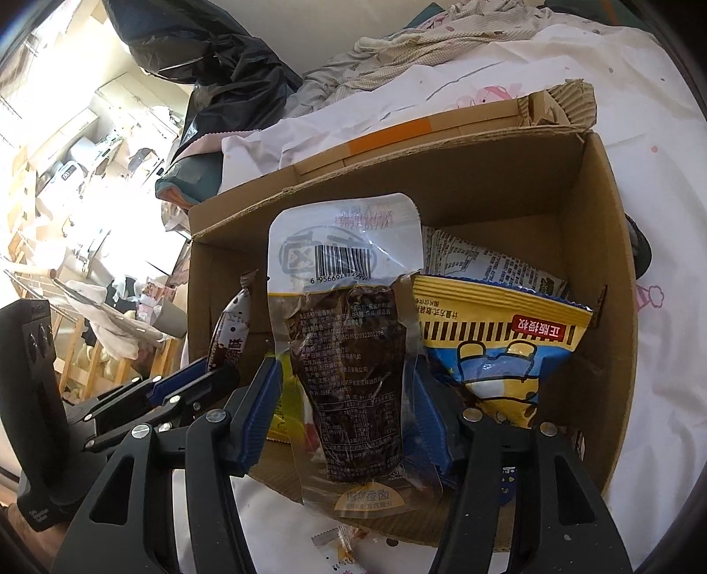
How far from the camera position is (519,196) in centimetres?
12.9

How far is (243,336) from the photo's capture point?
0.162m

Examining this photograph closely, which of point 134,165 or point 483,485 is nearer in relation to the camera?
point 483,485

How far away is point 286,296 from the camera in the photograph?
114 millimetres

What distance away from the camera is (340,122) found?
520 mm

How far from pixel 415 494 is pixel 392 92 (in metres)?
0.715

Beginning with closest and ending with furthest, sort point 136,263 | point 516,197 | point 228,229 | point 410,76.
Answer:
point 516,197 → point 228,229 → point 410,76 → point 136,263

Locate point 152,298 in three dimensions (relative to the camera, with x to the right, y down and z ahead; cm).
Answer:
(-156.3, 3.5, 184.8)

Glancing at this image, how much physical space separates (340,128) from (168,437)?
1.854ft

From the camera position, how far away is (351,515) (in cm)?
10.4

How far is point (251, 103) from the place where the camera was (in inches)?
22.34

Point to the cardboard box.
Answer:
(614,353)

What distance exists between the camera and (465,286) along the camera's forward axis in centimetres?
10.0

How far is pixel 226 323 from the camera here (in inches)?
6.13

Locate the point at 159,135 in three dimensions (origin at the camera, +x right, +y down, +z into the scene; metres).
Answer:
(-2.001, -1.732, 2.087)

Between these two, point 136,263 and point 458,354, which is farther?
point 136,263

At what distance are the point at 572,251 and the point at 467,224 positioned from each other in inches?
3.19

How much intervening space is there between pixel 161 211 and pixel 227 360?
2.846 feet
